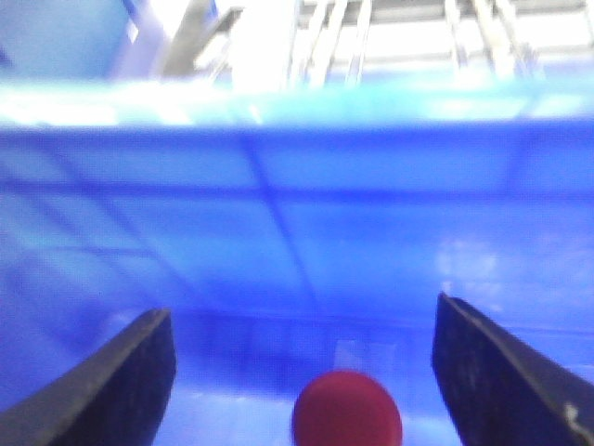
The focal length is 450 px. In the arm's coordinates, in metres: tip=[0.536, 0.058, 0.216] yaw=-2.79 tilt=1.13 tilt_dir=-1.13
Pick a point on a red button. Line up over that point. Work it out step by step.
Red button: at (343, 409)
Spot straight below the gripper: (336, 419)
Offset right in the image ≈ 0.003 m
Offset up in the image ≈ 0.003 m
Image right, in the arm's axes = (cos(yaw), sin(yaw)) = (cos(-2.79), sin(-2.79)) = (-0.939, -0.344)
Image up, in the arm's axes = (-sin(yaw), cos(yaw)) = (0.344, -0.939)
Move = offset right × image right + offset up × image up = 0.003 × (-0.939, -0.344) + 0.003 × (0.344, -0.939) = (-0.002, -0.004) m
New position = tip + move = (0.536, 0.058) + (-0.002, -0.004) = (0.534, 0.054) m
Distance to move = √((-0.002)² + (-0.004)²) = 0.004 m
Lined up already (within 0.02 m)? 0.004 < 0.02, so yes
